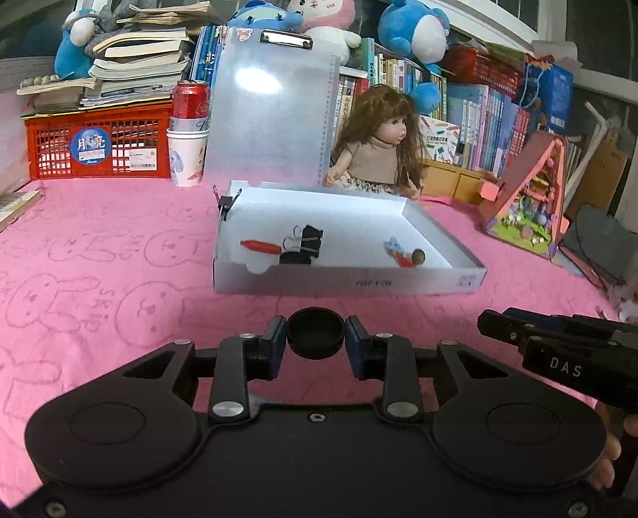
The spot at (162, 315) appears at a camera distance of 212 mm.
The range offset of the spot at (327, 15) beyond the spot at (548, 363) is 381 mm.
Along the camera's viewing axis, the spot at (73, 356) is 151 mm out.
